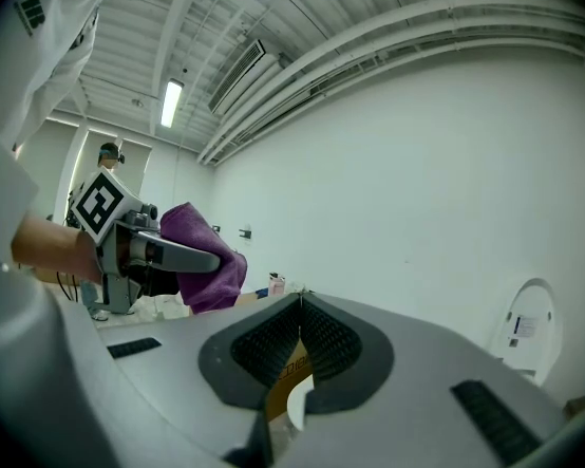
**I want to know how far the cloth near (x=228, y=275) is from the camera.**
0.2 meters

**Point (x=261, y=194) is how far from the camera?**
2.0 meters

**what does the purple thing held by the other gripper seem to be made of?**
soft fabric

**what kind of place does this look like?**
it looks like an indoor room with plain white walls and exposed pipes along the ceiling.

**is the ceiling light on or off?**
the long ceiling light is on.

**Range to point (x=230, y=211)?**
2.6 meters

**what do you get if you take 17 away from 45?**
45 minus 17 is 28.

**Range to point (x=432, y=194)?**
0.7 meters

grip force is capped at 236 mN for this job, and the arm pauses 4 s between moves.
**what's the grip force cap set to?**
236 mN

